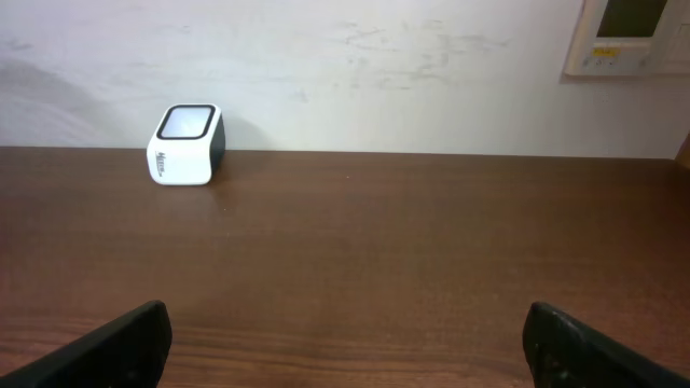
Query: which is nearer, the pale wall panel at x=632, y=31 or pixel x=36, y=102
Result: the pale wall panel at x=632, y=31
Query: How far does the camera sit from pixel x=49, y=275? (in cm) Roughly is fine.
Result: 35 centimeters
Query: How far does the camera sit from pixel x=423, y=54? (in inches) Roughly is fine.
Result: 22 inches
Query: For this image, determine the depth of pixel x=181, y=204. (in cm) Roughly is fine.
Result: 47 centimeters
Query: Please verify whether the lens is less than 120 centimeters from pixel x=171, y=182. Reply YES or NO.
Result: YES
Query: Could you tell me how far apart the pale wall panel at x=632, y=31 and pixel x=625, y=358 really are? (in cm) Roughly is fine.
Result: 63 centimeters
